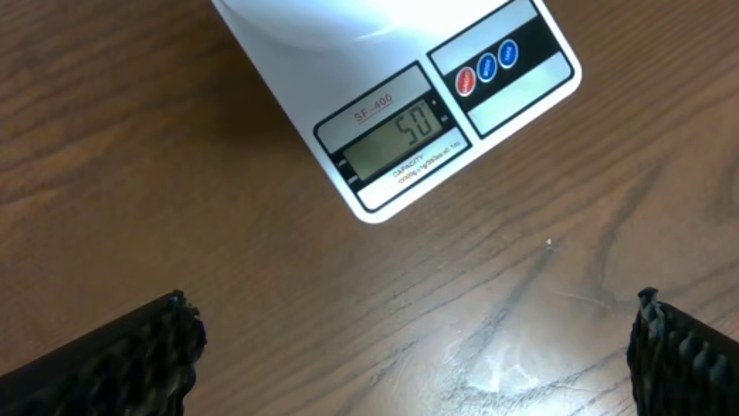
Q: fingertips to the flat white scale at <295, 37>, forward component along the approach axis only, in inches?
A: 6.5
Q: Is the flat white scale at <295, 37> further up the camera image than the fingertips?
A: yes
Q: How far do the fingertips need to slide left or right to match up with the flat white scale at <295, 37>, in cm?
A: left by 6.2
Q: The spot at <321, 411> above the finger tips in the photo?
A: no
